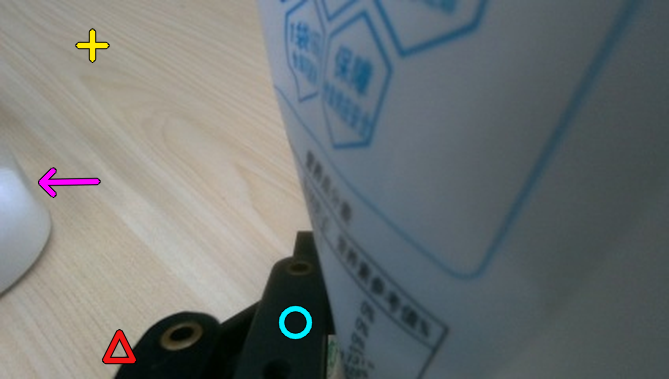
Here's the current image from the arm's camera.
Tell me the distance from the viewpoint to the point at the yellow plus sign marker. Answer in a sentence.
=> The camera is 0.304 m from the point at the yellow plus sign marker.
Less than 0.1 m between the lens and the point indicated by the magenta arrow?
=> no
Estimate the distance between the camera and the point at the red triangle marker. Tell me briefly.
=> Depth: 0.134 m.
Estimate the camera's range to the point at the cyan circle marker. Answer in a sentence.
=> The camera is 0.066 m from the point at the cyan circle marker.
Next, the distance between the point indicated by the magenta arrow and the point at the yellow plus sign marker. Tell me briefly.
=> It's about 0.182 m.
